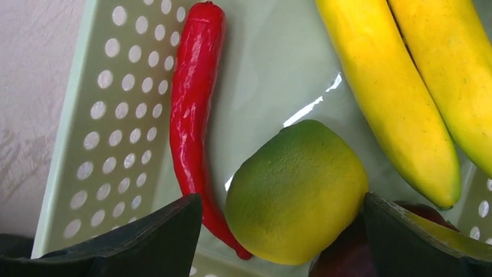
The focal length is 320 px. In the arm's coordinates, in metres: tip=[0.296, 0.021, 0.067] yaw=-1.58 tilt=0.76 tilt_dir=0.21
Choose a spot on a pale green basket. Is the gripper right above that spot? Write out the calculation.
Pale green basket: pixel (281, 86)
Spot straight below the gripper: (281, 201)
Offset right in the image ≈ -0.011 m
Offset up in the image ≈ 0.059 m
Image right, in the arm's axes = (cos(yaw), sin(yaw)) = (cos(-1.58), sin(-1.58)) = (-0.009, -1.000)
Image up, in the arm's axes = (-sin(yaw), cos(yaw)) = (1.000, -0.009)
Move = offset right × image right + offset up × image up = -0.011 × (-0.009, -1.000) + 0.059 × (1.000, -0.009) = (0.059, 0.010) m
Target = tip + move = (0.296, 0.021) + (0.059, 0.010) = (0.355, 0.031) m
Length of the move = √(0.059² + 0.010²) = 0.060 m
Lined up (within 0.02 m)? 0.060 ≥ 0.02, so no
